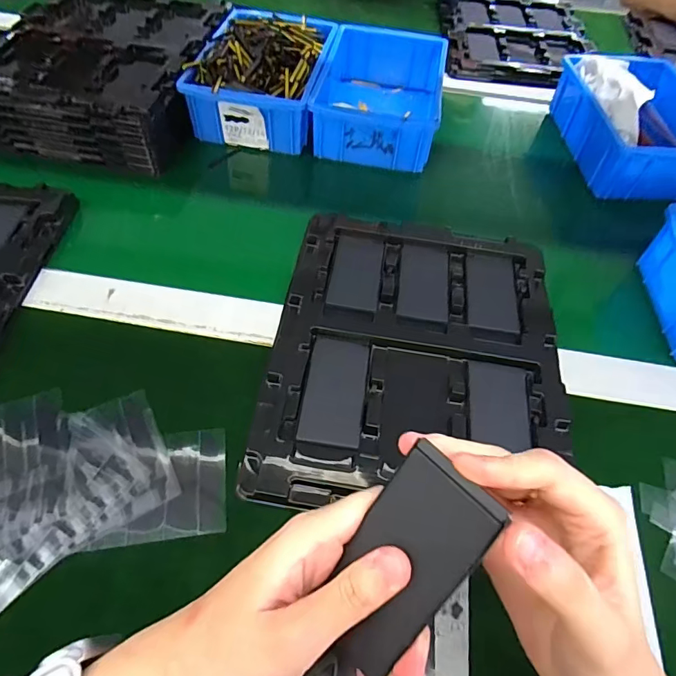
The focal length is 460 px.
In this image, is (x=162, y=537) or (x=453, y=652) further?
(x=162, y=537)

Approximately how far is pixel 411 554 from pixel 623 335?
1.267ft

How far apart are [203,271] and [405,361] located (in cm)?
36.6

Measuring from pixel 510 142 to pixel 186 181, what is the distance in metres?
0.744

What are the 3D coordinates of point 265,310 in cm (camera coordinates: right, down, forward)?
(-6.2, -2.4, 39.2)

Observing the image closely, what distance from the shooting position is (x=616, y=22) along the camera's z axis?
2.532ft

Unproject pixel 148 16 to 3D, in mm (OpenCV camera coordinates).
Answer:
(-240, -407, 587)

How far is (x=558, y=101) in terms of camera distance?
0.591 m

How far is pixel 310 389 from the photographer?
1.125ft

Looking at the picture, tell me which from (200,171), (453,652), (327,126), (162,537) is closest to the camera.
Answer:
(453,652)

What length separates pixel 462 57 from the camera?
65.7 cm

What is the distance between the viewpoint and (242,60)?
1.618 ft

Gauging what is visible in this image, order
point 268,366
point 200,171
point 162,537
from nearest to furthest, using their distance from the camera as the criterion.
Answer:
point 162,537 → point 268,366 → point 200,171

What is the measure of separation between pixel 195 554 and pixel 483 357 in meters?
0.248

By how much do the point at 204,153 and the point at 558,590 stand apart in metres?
0.533

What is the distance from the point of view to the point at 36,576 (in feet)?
0.890

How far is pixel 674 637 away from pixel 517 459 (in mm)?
200

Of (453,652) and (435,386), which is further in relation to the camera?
(435,386)

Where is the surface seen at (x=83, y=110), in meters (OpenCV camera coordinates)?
(-0.249, -0.223, 0.455)

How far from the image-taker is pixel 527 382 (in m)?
0.352

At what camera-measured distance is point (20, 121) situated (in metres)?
0.474

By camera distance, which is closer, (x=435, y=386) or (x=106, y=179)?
(x=435, y=386)

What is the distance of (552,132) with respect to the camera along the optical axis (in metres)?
0.593
